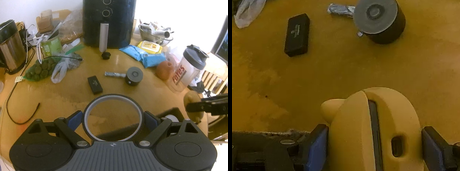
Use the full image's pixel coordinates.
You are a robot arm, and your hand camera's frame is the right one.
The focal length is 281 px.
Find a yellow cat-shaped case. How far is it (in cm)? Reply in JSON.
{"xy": [376, 141], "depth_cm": 11.9}
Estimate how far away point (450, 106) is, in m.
0.297
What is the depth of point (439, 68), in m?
0.325
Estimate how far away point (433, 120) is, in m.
0.294
